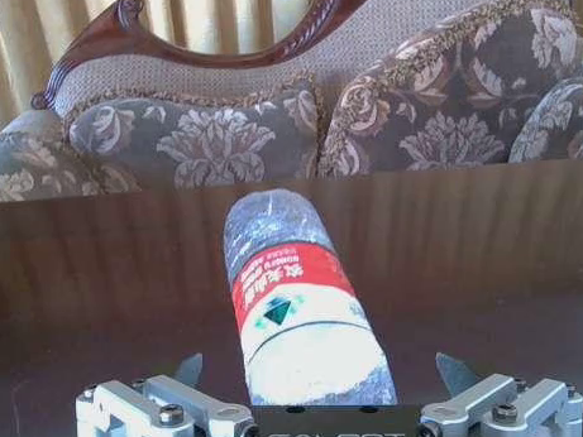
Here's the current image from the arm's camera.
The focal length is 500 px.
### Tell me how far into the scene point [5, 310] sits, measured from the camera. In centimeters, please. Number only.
32.9

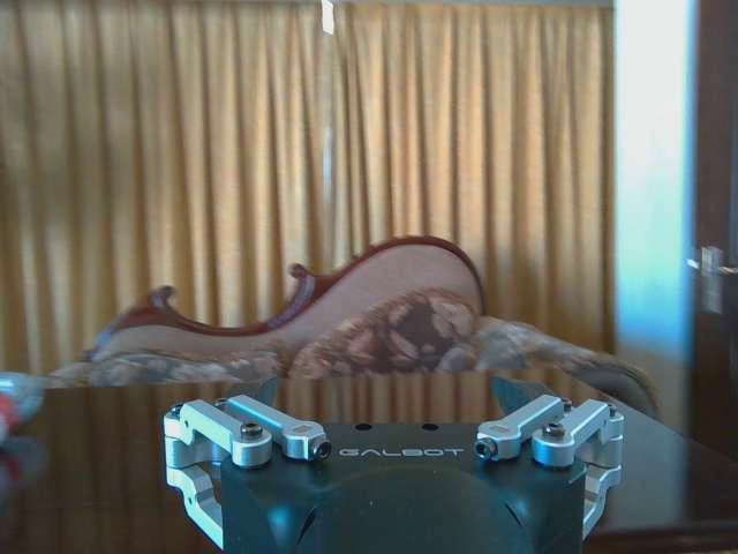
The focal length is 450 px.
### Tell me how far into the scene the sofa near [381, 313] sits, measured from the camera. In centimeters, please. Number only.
170.8

